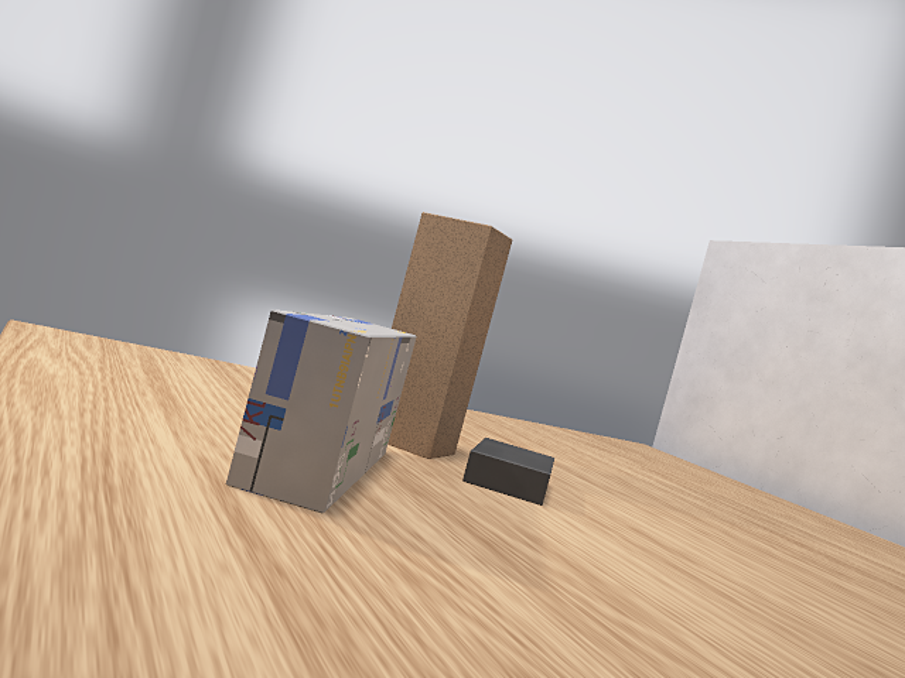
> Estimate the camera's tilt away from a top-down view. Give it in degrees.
88 deg.
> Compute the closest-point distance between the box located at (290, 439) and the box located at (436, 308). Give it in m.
0.034 m.
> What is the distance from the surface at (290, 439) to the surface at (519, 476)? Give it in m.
0.191 m.
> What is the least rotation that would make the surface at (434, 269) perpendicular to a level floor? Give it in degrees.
0 deg.
